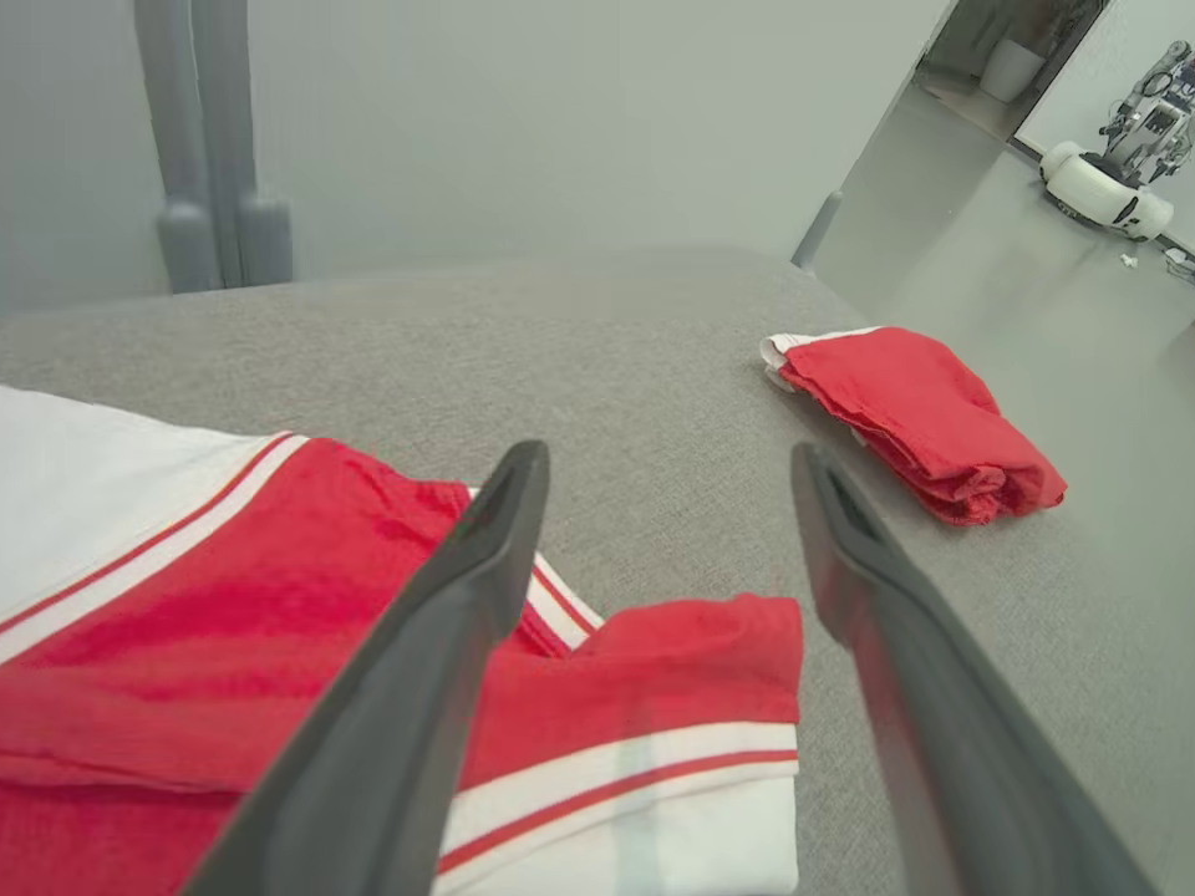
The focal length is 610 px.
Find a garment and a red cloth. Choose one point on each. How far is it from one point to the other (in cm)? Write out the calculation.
Garment: at (133, 574), depth: about 17.5 cm
Red cloth: at (885, 377), depth: about 37.0 cm
Offset across the image: about 30.6 cm
Depth offset = 37.0 - 17.5 = 19.5 cm
Distance = sqrt(offset across the image^2 + depth offset^2) = sqrt(30.6^2 + 19.5^2) = 36.3 cm
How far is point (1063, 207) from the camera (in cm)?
283.8
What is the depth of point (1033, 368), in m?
1.539
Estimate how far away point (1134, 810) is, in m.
0.252
